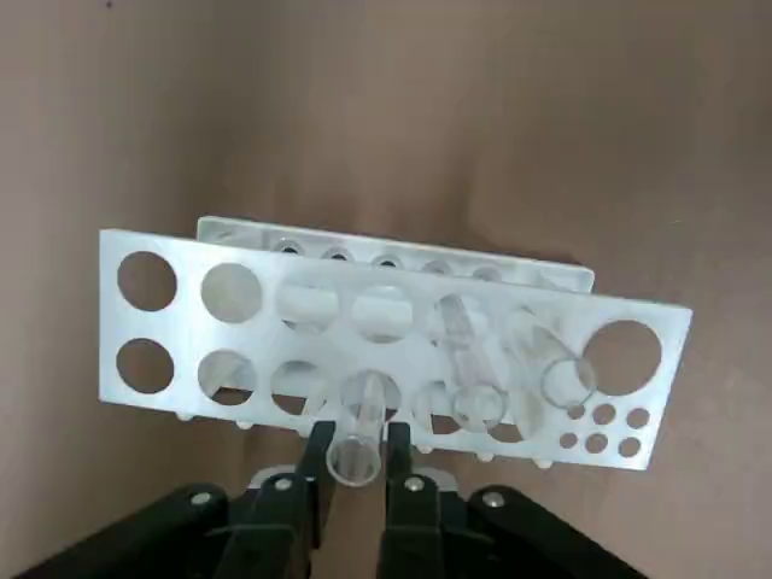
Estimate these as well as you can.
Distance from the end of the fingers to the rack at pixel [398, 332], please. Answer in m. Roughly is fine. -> 0.04 m
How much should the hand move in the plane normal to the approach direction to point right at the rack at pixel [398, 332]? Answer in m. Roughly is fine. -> 0.01 m to the right; 0.03 m up
